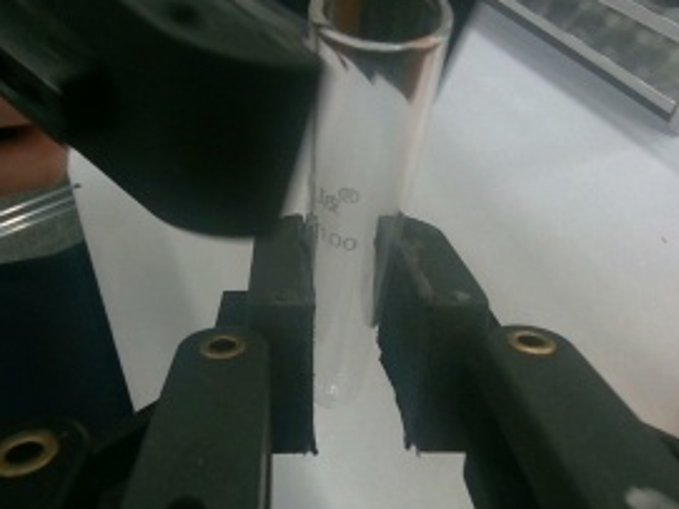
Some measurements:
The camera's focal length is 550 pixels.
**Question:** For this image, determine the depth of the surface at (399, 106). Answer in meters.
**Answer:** 0.07 m

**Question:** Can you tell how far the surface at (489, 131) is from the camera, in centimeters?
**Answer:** 27 cm

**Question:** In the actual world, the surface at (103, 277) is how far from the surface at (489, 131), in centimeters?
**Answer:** 19 cm

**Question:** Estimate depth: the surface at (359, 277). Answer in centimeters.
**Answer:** 9 cm

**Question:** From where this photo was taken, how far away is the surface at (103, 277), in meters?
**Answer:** 0.23 m

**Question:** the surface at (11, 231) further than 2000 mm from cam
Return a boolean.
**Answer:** false

